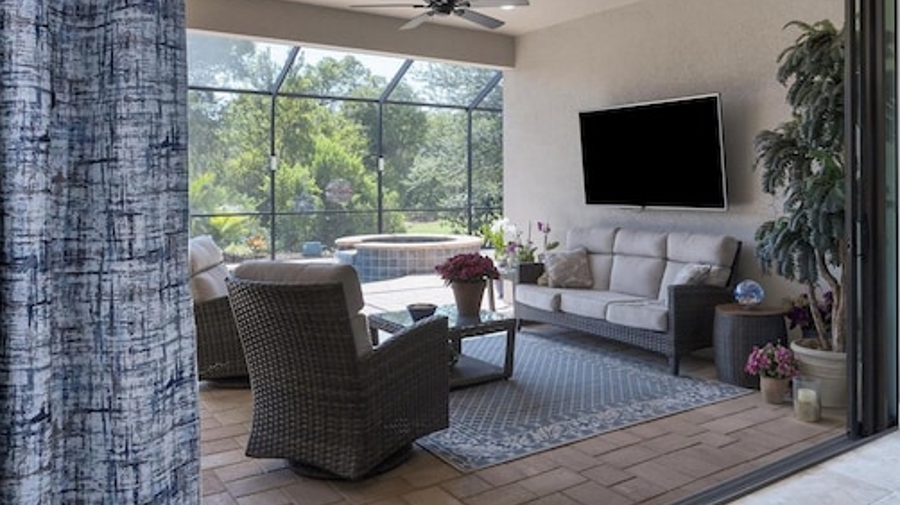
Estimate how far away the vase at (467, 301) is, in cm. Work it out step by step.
Opposite edges: (469, 281), (469, 318)
Actual size ≈ 24.3 cm
Apparent size = 318 - 281 = 37 px
Focal length ≈ 710 px
Distance from the camera = focal length · actual size / apparent size = 710 · 24.3 / 37 = 466.3 cm
